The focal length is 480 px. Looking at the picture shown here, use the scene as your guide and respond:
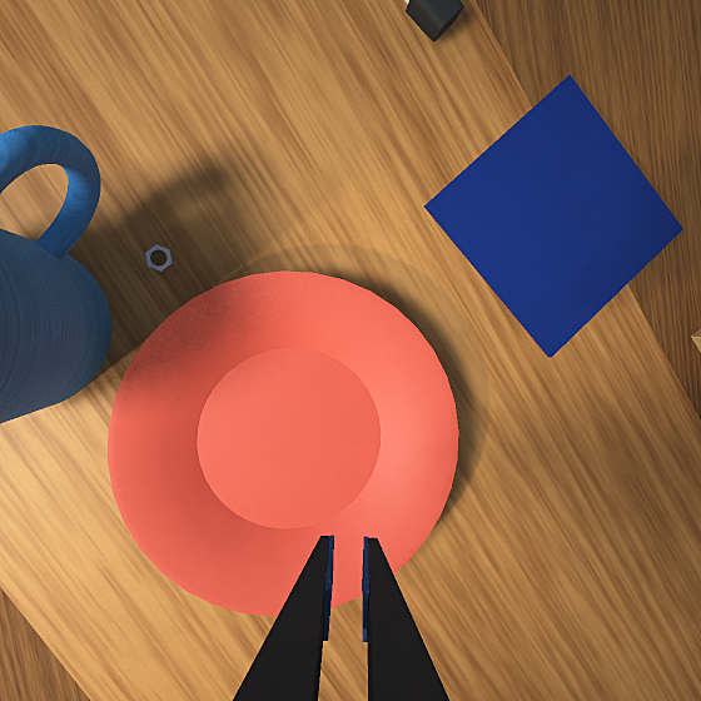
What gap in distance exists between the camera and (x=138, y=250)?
0.661 ft

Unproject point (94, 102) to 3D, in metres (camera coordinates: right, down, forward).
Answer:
(-0.104, -0.101, 0.196)

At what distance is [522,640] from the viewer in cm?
23.8

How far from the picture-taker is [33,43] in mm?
192

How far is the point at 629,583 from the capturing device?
0.806ft

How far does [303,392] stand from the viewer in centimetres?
21.1

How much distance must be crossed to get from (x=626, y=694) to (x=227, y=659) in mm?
203

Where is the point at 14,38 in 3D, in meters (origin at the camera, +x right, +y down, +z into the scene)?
(-0.133, -0.123, 0.191)

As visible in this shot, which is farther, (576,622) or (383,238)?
(576,622)

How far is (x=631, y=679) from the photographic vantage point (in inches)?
9.78

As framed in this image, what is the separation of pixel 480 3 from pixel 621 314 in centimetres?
16.0

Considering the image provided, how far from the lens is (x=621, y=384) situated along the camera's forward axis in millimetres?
240

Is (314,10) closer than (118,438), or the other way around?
(118,438)

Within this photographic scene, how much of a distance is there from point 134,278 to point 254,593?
0.461 feet

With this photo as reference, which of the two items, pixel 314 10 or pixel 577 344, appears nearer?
pixel 314 10

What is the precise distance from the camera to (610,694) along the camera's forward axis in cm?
24.7

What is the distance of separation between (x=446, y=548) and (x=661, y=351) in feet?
0.478
